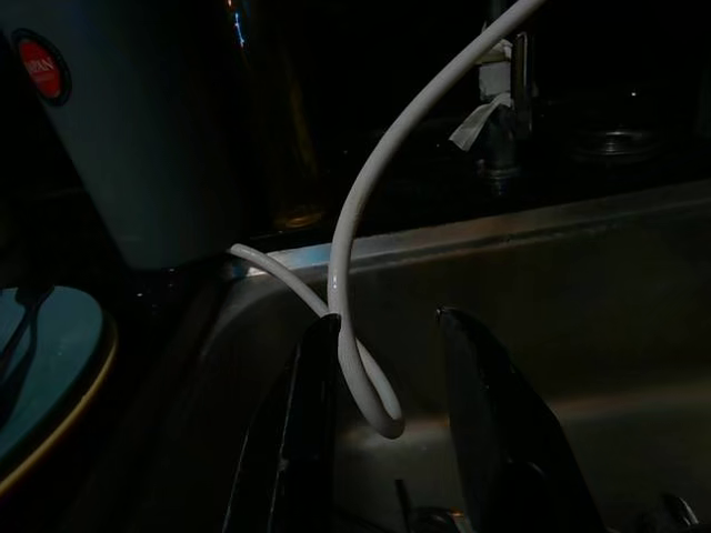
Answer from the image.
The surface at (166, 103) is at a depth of 0.329 m.
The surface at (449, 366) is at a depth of 0.103 m.
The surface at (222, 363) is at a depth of 0.335 m.
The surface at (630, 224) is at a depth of 0.375 m.
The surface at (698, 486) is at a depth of 0.378 m.
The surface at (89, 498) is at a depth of 0.201 m.
